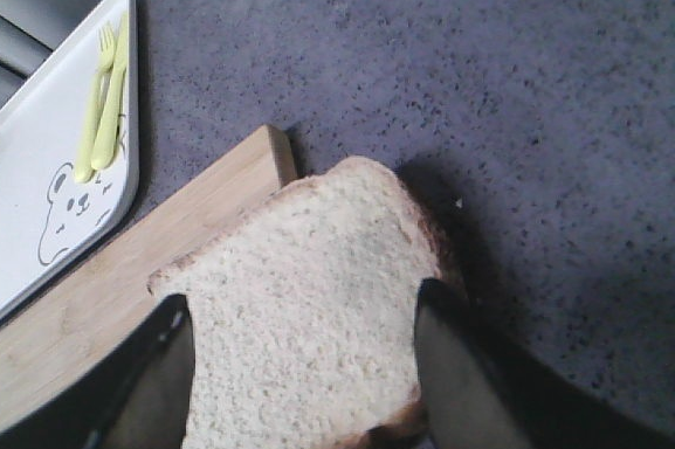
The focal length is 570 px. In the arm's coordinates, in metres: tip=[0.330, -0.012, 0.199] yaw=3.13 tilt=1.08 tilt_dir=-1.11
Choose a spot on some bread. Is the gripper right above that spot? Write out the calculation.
Bread: pixel (302, 294)
Where the gripper would land: (515, 396)
Error right in the image ≈ -0.056 m
Error up in the image ≈ 0.037 m
Image right, in the arm's axes = (cos(yaw), sin(yaw)) = (cos(3.13), sin(3.13)) = (-1.000, 0.012)
Image up, in the arm's axes = (-sin(yaw), cos(yaw)) = (-0.012, -1.000)
Move = error right * image right + error up * image up = -0.056 * (-1.000, 0.012) + 0.037 * (-0.012, -1.000) = (0.056, -0.038) m
Goal = tip + move = (0.330, -0.012) + (0.056, -0.038) = (0.386, -0.050) m
Distance to move = sqrt(0.056^2 + (-0.038)^2) = 0.068 m
Lined up (within 0.02 m)? 0.068 >= 0.02, so no
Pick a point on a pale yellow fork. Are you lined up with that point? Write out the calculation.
Pale yellow fork: pixel (107, 40)
Where the gripper would land: (515, 396)
Error right in the image ≈ -0.289 m
Error up in the image ≈ 0.327 m
Image right, in the arm's axes = (cos(yaw), sin(yaw)) = (cos(3.13), sin(3.13)) = (-1.000, 0.012)
Image up, in the arm's axes = (-sin(yaw), cos(yaw)) = (-0.012, -1.000)
Move = error right * image right + error up * image up = -0.289 * (-1.000, 0.012) + 0.327 * (-0.012, -1.000) = (0.285, -0.330) m
Goal = tip + move = (0.330, -0.012) + (0.285, -0.330) = (0.615, -0.342) m
Distance to move = sqrt(0.285^2 + (-0.330)^2) = 0.436 m
Lined up (within 0.02 m)? 0.436 >= 0.02, so no
